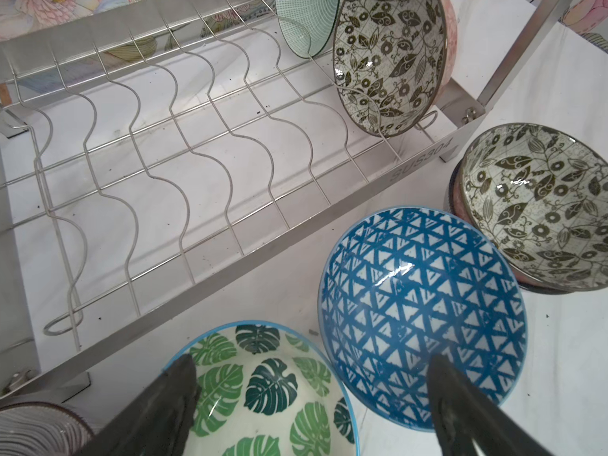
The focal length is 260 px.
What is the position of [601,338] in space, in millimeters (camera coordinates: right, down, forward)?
(247, 86, 214)

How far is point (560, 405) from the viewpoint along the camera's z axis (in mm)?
198

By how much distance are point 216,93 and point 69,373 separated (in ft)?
0.874

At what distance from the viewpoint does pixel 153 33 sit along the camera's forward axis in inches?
11.49

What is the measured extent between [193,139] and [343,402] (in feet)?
0.841

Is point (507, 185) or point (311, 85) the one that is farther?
point (311, 85)

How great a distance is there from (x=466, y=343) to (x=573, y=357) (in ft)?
0.389

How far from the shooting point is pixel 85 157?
10.61 inches

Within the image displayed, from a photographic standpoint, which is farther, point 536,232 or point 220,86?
point 220,86

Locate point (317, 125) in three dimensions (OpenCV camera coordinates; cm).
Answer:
(1.5, -10.6, 28.9)

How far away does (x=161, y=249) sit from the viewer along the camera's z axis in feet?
0.772

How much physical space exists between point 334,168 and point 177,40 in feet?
0.758

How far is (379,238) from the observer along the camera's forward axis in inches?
7.54

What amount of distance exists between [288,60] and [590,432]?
0.426m

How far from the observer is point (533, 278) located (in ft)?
0.516

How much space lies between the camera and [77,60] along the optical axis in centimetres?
27.4

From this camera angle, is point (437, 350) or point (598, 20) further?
point (598, 20)

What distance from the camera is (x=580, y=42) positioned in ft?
1.156

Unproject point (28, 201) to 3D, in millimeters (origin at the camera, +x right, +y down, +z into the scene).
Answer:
(-256, -24, 254)

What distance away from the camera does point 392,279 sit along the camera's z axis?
204 millimetres

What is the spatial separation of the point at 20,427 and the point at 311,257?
0.201m

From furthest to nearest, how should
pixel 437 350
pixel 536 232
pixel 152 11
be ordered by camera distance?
pixel 152 11
pixel 536 232
pixel 437 350

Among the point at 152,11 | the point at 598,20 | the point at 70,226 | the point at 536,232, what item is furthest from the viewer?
the point at 598,20
